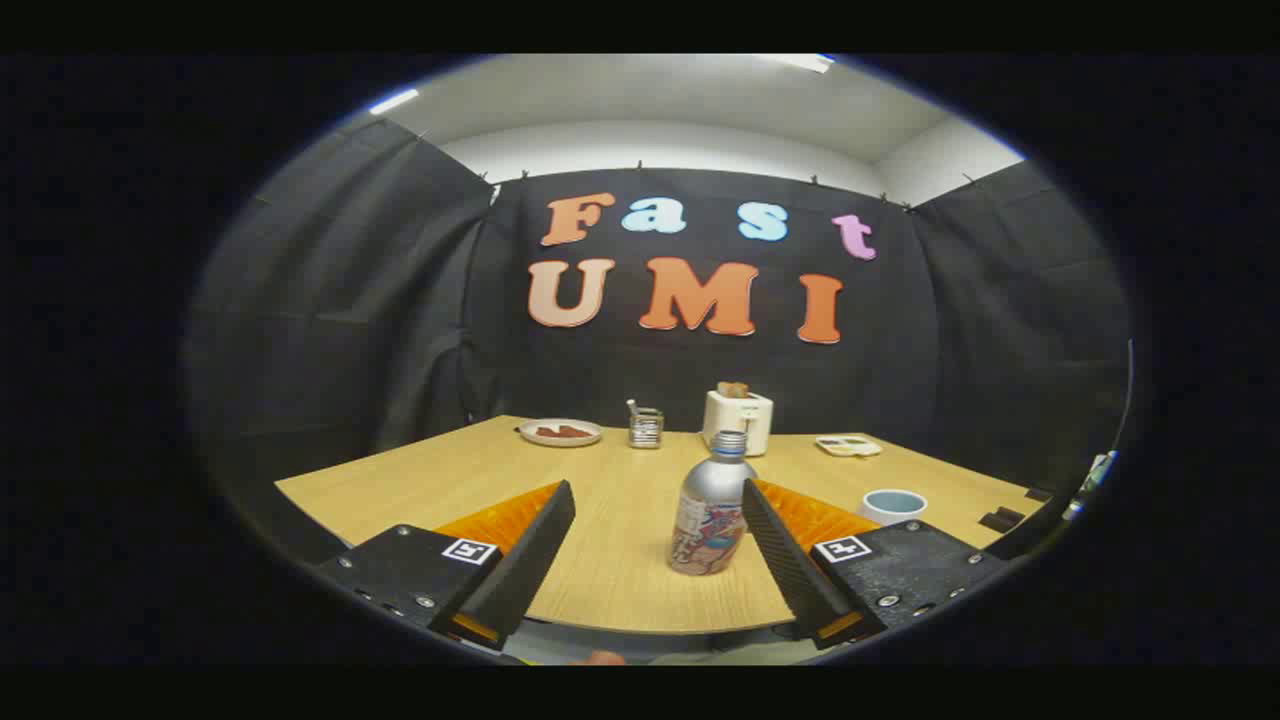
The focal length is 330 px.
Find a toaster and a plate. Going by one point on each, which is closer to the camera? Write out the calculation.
Toaster: pixel (735, 413), depth: about 64.1 cm
Plate: pixel (553, 423), depth: about 82.6 cm
Comparison: 64.1 < 82.6
Answer: toaster
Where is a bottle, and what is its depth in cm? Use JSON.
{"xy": [708, 513], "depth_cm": 23.6}
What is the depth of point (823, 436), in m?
0.812
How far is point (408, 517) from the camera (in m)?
0.276
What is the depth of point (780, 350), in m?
0.855
